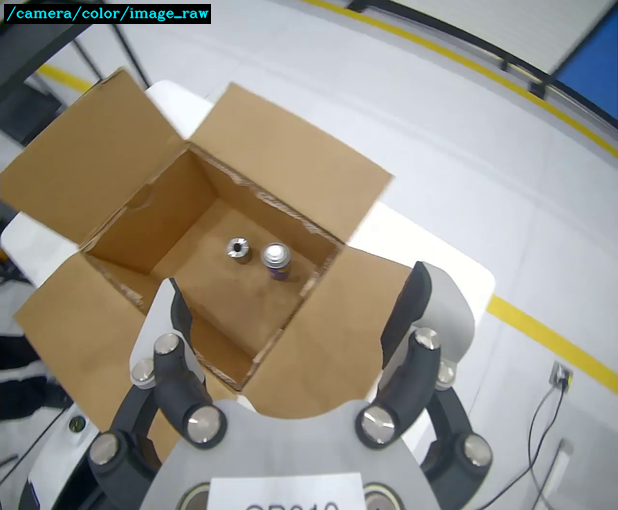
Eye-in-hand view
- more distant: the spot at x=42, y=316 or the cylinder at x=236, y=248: cylinder at x=236, y=248
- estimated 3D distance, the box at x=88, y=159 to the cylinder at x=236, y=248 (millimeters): 249
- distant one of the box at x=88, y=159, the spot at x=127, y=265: spot at x=127, y=265
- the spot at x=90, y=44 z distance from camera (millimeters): 1551
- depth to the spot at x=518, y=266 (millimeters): 1117
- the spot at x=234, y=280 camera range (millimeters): 461
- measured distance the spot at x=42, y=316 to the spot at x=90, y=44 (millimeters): 2457
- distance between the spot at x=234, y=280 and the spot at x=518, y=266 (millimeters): 1390
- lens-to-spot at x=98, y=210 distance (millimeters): 324
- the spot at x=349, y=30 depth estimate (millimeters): 1650
